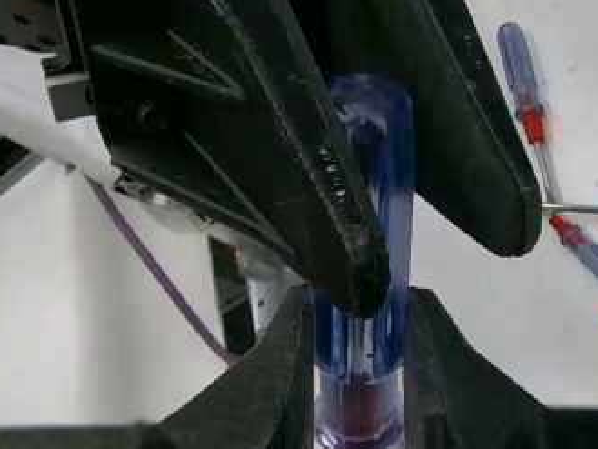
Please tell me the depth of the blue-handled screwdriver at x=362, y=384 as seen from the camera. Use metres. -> Roughly 0.14 metres from the viewpoint.
